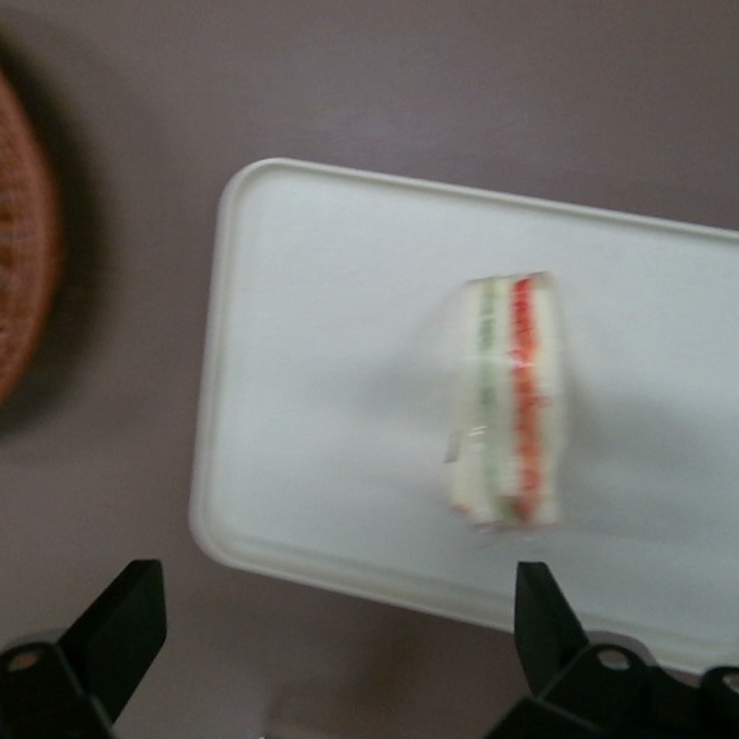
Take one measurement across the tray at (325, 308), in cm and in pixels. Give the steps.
Physical size ≈ 27.1 cm
Edges: (495, 627), (563, 204)
Apparent size = √((563 − 495)² + (627 − 204)²) = 428 px
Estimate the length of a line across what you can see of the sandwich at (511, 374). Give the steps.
Physical size ≈ 14.4 cm
Edges: (500, 525), (519, 276)
Apparent size = √((519 − 500)² + (525 − 276)²) = 250 px
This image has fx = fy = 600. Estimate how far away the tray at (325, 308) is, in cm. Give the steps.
Depth = focal length × physical size ÷ apparent size = 600 × 27.1 ÷ 428 = 38.0 cm
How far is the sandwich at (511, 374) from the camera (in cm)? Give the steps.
Depth = focal length × physical size ÷ apparent size = 600 × 14.4 ÷ 250 = 34.6 cm
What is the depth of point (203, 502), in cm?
41.0
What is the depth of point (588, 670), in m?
0.100
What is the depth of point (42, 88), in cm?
36.6
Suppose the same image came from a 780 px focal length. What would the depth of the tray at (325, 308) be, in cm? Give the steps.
Depth = focal length × physical size ÷ apparent size = 780 × 27.1 ÷ 428 = 49.4 cm
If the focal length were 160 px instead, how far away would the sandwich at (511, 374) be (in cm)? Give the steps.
Depth = focal length × physical size ÷ apparent size = 160 × 14.4 ÷ 250 = 9.2 cm
